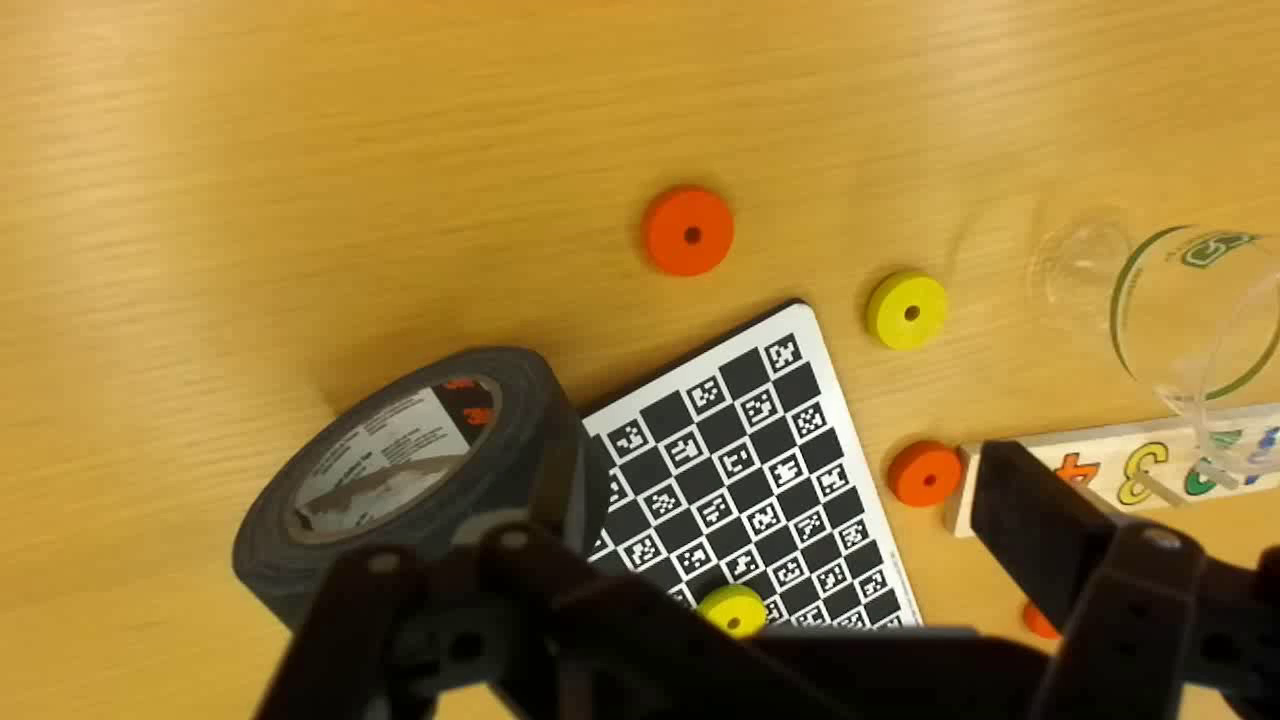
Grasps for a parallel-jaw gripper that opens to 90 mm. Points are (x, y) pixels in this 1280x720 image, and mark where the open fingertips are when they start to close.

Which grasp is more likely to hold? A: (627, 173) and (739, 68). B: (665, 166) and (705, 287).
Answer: B

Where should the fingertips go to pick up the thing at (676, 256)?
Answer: [[636, 278], [736, 177]]

